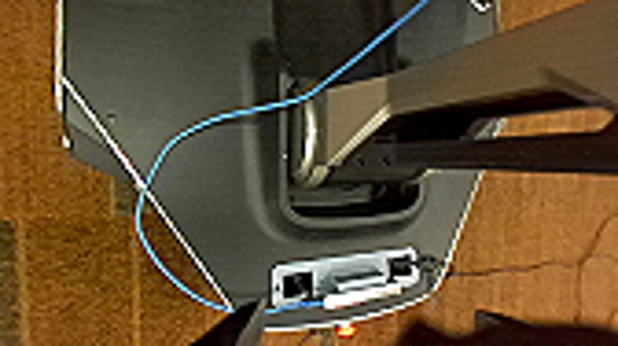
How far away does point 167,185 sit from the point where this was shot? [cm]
35.5 centimetres
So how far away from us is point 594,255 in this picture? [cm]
121.7 centimetres
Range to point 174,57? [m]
0.365 metres
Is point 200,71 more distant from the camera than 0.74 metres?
No
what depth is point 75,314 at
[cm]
60.8 centimetres
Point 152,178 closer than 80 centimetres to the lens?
Yes
